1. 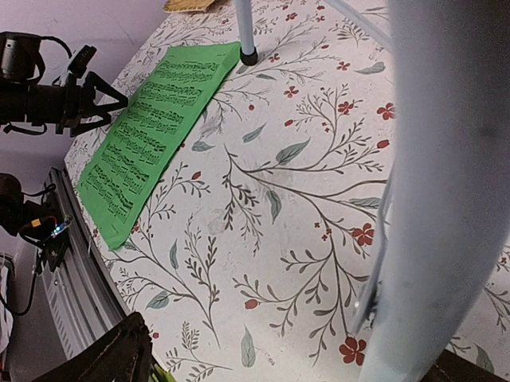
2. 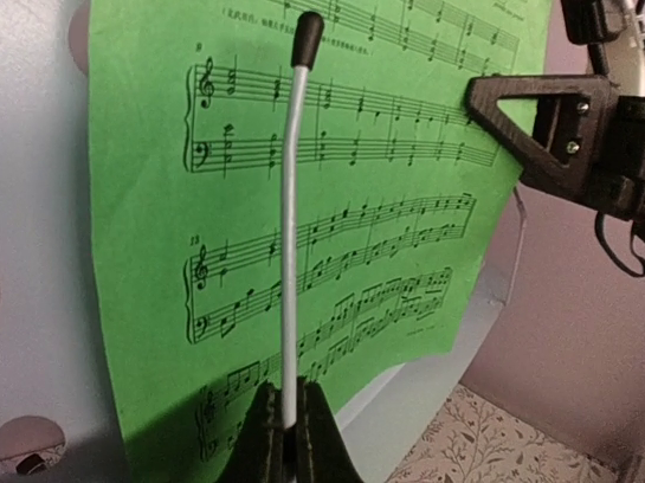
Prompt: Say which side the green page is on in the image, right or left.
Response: Right

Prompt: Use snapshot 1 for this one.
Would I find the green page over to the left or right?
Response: Left

